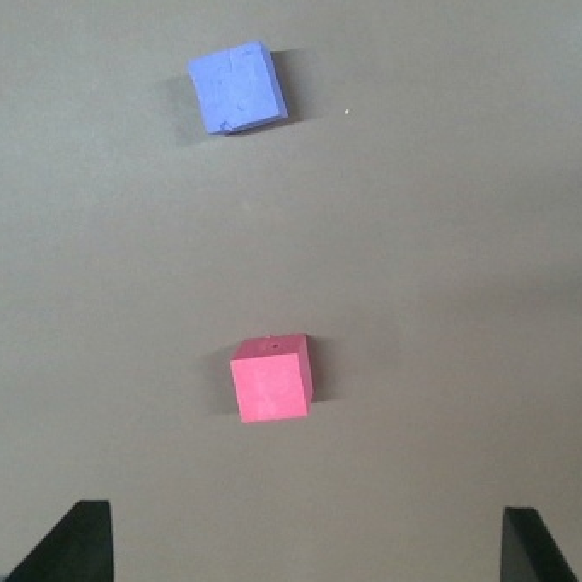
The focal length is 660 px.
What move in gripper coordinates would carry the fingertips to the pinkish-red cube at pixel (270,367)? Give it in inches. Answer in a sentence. It's 2.3 in to the left, 1.5 in down and 16.1 in forward in the gripper's frame.
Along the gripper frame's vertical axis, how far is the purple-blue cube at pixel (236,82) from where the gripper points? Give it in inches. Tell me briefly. The gripper should go 7.8 in up.
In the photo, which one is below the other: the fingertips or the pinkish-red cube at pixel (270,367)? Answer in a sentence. In the photo, the fingertips are below the pinkish-red cube at pixel (270,367).
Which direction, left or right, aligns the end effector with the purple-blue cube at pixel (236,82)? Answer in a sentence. Relative to the gripper, the purple-blue cube at pixel (236,82) is on the left.
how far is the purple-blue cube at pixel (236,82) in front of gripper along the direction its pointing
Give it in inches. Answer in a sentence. The purple-blue cube at pixel (236,82) lies ahead of the gripper tips, along the gripper axis, by 14.9 in.
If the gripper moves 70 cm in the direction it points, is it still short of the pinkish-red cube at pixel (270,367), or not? No.
